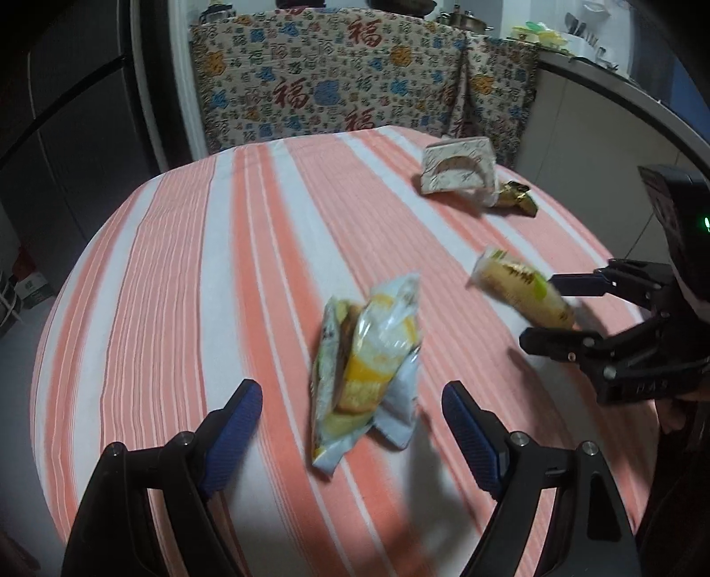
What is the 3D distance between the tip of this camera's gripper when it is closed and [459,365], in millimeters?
72

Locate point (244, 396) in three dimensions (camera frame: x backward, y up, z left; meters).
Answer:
(-0.104, -0.036, 0.045)

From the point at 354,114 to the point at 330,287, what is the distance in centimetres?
92.9

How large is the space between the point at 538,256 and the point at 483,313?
0.118 m

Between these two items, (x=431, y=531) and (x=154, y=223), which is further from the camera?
(x=154, y=223)

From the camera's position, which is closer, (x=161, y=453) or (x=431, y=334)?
(x=161, y=453)

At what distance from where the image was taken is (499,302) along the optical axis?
0.624 ft

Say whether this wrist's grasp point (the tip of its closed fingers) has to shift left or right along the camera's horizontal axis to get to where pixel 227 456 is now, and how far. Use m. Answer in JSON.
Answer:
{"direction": "left", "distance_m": 0.043}

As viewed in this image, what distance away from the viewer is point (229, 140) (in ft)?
2.490

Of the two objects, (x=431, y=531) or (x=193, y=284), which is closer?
(x=431, y=531)

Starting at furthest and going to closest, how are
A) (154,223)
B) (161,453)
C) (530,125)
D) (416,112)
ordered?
(416,112) > (530,125) > (154,223) > (161,453)

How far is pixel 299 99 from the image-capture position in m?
0.719

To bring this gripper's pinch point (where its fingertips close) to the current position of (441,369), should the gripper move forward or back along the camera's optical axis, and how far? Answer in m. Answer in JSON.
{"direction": "forward", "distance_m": 0.027}

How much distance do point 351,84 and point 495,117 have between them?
52.8cm

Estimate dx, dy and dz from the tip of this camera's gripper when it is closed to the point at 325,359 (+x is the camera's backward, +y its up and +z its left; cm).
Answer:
(-0.3, 1.1, 1.3)

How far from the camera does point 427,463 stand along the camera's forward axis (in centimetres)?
12.4

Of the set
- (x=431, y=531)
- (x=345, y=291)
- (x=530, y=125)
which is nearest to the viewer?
(x=431, y=531)

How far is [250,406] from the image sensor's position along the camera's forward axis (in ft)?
0.355

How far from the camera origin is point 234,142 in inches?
30.47

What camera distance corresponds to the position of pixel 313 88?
27.46 inches

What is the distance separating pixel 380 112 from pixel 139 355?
3.463 ft

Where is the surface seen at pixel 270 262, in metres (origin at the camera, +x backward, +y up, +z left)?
(-0.207, 0.037, 0.064)

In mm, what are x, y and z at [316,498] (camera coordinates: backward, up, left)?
(-112, -93, 18)

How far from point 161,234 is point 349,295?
215 millimetres

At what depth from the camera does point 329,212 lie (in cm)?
24.9

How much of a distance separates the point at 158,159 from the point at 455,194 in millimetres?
945

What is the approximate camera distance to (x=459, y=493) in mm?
113
